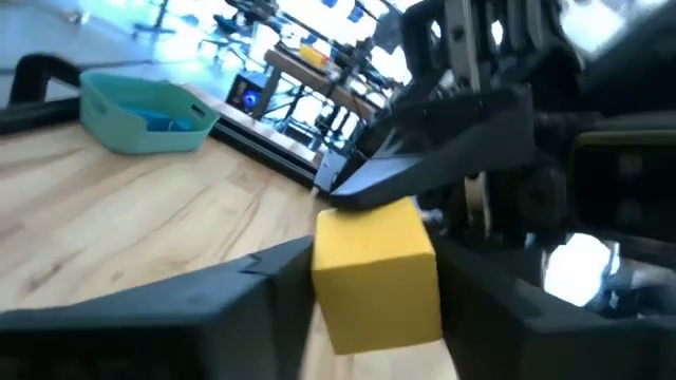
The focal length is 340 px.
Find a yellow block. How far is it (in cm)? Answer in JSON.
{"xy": [374, 260], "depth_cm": 8.5}
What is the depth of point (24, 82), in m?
0.422
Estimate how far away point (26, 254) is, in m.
0.252
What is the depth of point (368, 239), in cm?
9.4
